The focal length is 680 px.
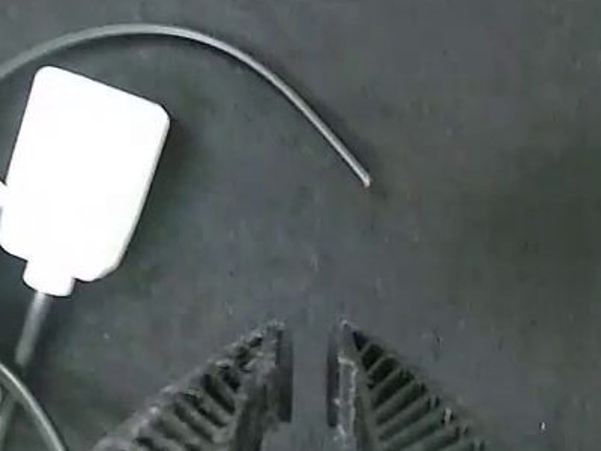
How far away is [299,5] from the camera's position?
0.619 feet

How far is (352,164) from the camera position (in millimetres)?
186

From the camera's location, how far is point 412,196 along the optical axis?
186 mm

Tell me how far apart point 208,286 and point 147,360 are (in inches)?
1.06

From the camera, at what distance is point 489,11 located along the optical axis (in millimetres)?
184

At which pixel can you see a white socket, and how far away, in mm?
(84, 193), 174 mm

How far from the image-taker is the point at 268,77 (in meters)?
0.188

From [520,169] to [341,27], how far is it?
62 mm

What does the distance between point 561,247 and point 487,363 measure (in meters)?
0.037

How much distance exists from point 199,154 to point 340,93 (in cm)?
4.2

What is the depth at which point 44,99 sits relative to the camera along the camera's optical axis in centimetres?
17.4

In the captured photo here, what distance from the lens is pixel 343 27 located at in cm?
18.7

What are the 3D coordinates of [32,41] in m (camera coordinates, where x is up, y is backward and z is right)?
(0.051, -0.196, -0.074)

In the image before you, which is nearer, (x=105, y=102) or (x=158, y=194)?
(x=105, y=102)

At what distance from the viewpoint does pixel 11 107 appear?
0.645ft

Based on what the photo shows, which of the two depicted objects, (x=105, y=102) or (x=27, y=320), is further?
(x=27, y=320)

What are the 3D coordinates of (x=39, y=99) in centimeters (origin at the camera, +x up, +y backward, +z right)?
(3.1, -17.5, -6.4)
